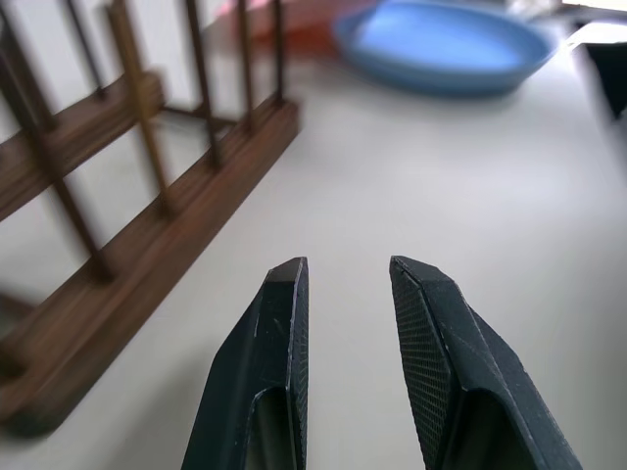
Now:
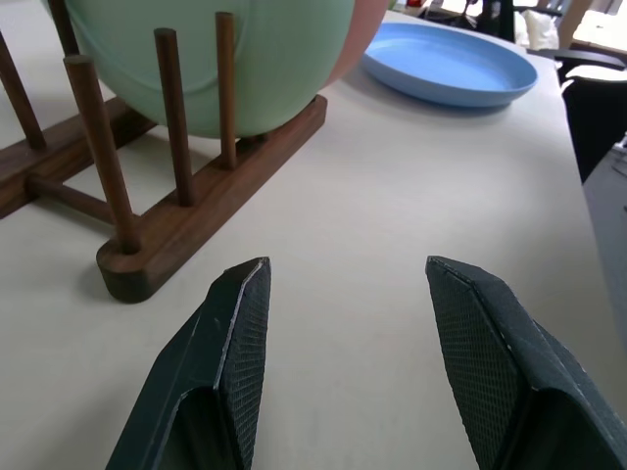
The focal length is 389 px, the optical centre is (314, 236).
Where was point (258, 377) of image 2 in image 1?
on the gripper
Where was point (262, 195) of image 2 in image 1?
[224, 232]
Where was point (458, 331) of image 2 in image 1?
on the gripper
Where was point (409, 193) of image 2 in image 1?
[410, 210]
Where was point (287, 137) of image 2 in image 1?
[253, 154]
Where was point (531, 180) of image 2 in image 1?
[557, 177]
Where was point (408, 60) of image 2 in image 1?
[398, 42]
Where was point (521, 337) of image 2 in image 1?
on the gripper
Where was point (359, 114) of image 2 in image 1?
[343, 112]
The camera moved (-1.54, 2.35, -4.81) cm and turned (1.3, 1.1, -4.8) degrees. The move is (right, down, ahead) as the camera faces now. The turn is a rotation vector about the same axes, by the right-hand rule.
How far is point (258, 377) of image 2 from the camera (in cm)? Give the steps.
Same point in image 1: it moves with the camera, so can't triangulate
Depth by eye ~ 8.3 cm
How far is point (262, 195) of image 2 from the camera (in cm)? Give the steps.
Same point in image 1: (224, 232)
Lens distortion: small
Corrected for the turn = (224, 232) rotated by (-1.3, -1.1, 4.8) degrees = (216, 233)
Parallax in x = 216 - 262 = -46 px
Pixels from centre = 216 - 314 = -98 px
Depth = (focal length * move right - pixels from centre * move ahead) / parallax = (389 * (-1.54) - (-98) * (-4.81)) / (-46) = (-599.06 - 471.38) / (-46) = -1070.44 / (-46) = 23.3 cm
